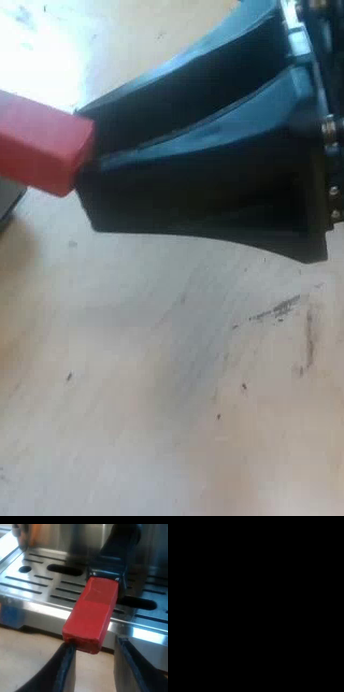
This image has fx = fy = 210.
Q1. How far does the camera sit from the drip tray @ (31, 583)? Use a full sentence.
A1. From where the picture was taken, the drip tray @ (31, 583) is about 303 mm away.

Q2. How far does the camera sit from pixel (15, 545)? Use a full sentence.
A2. From where the picture was taken, pixel (15, 545) is about 398 mm away.

Q3. How far does the camera sit from pixel (37, 531)? Use a full sentence.
A3. From where the picture was taken, pixel (37, 531) is about 339 mm away.

Q4. How far does the camera sit from pixel (76, 609)? Use a full sentence.
A4. From where the picture was taken, pixel (76, 609) is about 118 mm away.

Q5. How far does the camera sit from pixel (145, 678)? Use a full sentence.
A5. From where the picture was taken, pixel (145, 678) is about 75 mm away.

Q6. How far does the camera sit from pixel (147, 536)? Use a full sentence.
A6. From where the picture was taken, pixel (147, 536) is about 279 mm away.

Q7. Need depth of pixel (28, 535) from the camera. Use a full sentence.
A7. Seen from the camera, pixel (28, 535) lies at a depth of 349 mm.

Q8. Tell me the distance between the camera and pixel (125, 671). Use a full sentence.
A8. From the viewpoint of this photo, pixel (125, 671) is 92 mm away.

